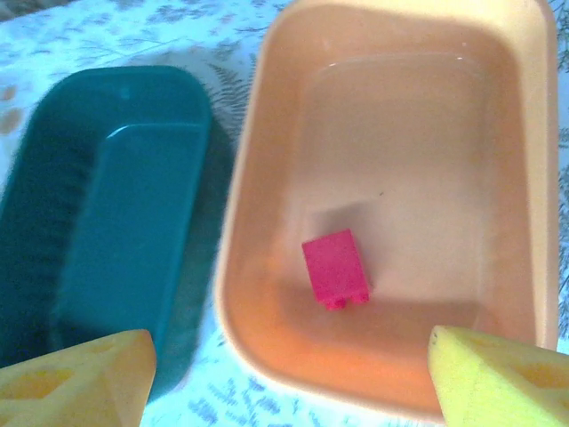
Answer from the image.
For the part of the bare dark teal tray at pixel 116,204 to be deleted by the crop, which half of the frame should be trimmed off, right or left? Answer: Left
If a pan meant to centre the bare dark teal tray at pixel 116,204 went the wrong way, which edge of the view would the bare dark teal tray at pixel 116,204 drift toward, right or left? Answer: Left
